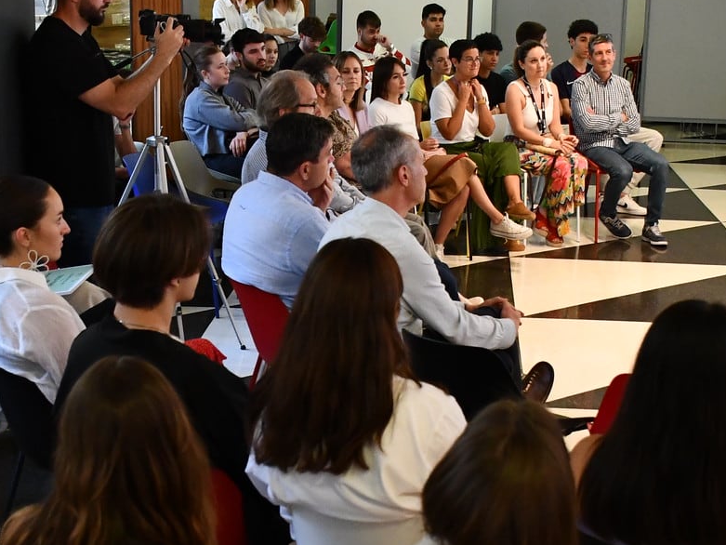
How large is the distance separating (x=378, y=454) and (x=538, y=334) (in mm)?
3687

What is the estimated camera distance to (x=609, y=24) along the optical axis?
12929mm

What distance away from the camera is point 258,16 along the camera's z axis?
1202 centimetres

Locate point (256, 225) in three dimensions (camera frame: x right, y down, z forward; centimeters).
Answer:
(-33, -14, 439)

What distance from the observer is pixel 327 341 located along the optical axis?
268cm

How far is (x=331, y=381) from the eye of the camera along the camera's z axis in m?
2.65

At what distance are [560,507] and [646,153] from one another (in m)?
7.04

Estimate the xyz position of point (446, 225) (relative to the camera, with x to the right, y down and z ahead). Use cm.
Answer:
(43, -24, 740)

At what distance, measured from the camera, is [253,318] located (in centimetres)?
437

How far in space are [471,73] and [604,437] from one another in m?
5.84

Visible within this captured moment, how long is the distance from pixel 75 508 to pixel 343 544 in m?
0.88

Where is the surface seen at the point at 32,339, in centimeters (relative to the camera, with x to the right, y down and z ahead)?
(-79, 16, 341)

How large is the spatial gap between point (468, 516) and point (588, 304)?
5.13 metres

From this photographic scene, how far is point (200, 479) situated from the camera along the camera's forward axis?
2048 millimetres

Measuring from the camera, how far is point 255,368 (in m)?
5.15

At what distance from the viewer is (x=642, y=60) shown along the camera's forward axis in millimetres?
12522

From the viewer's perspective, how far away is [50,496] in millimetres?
2029
